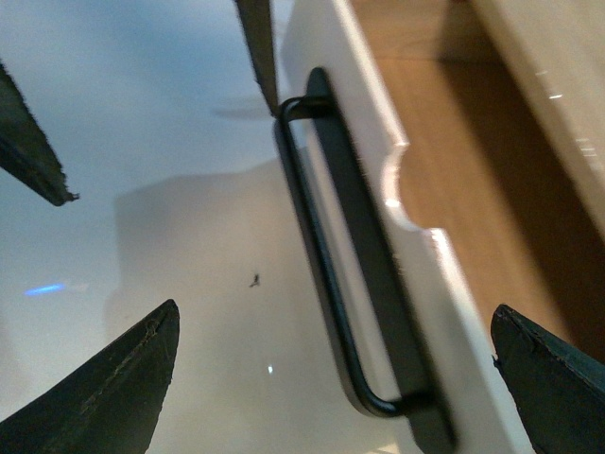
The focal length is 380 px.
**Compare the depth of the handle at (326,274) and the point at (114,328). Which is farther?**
point at (114,328)

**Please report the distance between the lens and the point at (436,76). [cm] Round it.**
31

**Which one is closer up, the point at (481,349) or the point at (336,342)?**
point at (481,349)

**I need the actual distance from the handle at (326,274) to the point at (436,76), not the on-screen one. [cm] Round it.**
23

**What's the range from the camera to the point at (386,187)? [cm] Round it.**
17

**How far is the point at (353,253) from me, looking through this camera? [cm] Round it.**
19

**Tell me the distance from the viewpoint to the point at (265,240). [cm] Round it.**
35

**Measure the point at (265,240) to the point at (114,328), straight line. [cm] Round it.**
14

